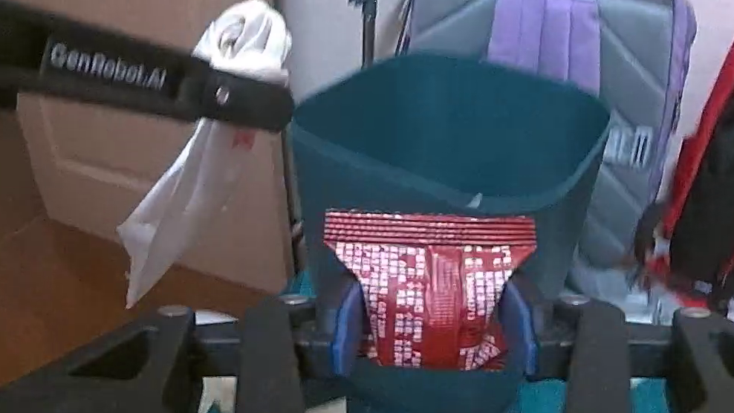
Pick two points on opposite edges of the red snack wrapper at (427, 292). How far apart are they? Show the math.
Real size ≈ 3.6 cm
Endpoints: (426, 366), (430, 214)
Size in pixels = √((430 − 426)² + (366 − 214)²) = 152 px
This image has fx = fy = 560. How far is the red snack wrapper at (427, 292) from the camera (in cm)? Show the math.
Depth = focal length × real size / size in pixels = 560 × 3.6 / 152 = 13.3 cm
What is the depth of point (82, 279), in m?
1.098
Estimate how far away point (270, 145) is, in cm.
95.3
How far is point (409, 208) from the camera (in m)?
0.348
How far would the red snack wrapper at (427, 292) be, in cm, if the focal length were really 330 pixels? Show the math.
Depth = focal length × real size / size in pixels = 330 × 3.6 / 152 = 7.8 cm
